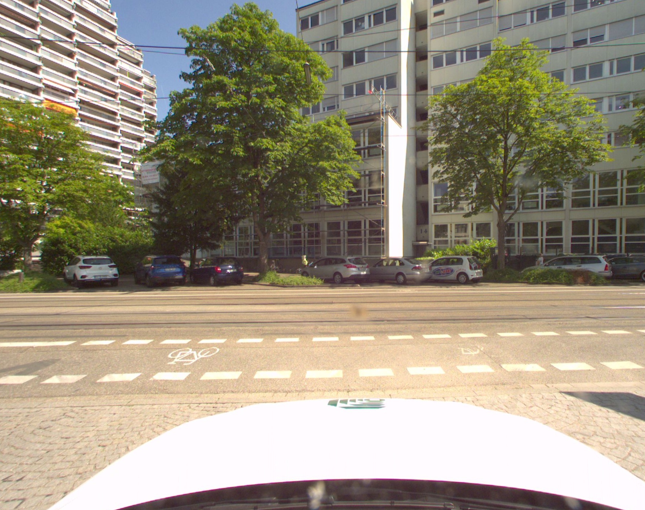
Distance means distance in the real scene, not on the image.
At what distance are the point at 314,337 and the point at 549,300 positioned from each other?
335 inches

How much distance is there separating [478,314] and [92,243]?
27.2 m

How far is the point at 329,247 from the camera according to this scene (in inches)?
1132

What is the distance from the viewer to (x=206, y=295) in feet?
46.5

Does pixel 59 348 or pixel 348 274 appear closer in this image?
pixel 59 348

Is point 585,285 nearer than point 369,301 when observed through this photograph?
No

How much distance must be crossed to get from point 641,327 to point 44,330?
12617 mm

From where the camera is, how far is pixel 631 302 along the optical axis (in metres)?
9.77

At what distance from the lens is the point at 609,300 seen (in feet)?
33.7

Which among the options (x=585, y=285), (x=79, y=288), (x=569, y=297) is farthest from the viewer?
(x=79, y=288)

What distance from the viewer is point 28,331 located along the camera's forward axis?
8.04 metres

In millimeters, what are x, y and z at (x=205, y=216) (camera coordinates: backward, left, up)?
(-21488, 6798, 2232)

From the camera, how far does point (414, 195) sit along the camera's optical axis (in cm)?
3234

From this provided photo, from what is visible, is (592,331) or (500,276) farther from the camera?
(500,276)

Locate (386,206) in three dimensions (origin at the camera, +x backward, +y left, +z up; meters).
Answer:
(-25.92, -4.86, 3.55)

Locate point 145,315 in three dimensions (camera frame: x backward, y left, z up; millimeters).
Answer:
(-9700, 4641, -1585)

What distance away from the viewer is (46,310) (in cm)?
1084

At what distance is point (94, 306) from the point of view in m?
11.7

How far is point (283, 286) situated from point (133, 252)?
13.7m

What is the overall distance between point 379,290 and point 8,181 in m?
18.6

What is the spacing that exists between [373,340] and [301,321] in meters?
2.28

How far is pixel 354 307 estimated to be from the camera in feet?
32.7

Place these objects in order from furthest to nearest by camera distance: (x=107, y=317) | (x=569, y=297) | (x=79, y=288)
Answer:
(x=79, y=288), (x=569, y=297), (x=107, y=317)
